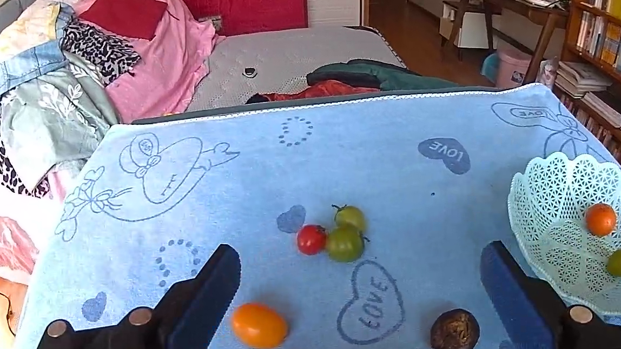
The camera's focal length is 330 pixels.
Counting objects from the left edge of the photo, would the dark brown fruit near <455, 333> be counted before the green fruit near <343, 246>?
no

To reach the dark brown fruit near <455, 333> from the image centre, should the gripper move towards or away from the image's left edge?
away from

